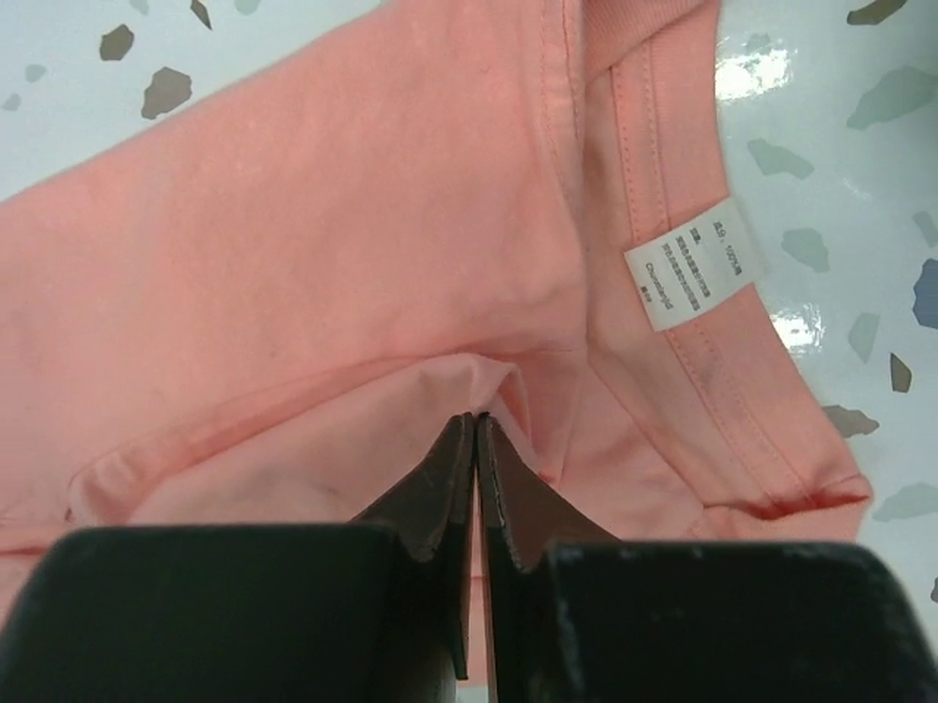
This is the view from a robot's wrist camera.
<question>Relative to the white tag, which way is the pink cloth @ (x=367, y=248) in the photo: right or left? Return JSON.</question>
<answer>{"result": "left"}</answer>
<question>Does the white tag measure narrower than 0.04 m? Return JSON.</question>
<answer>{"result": true}</answer>
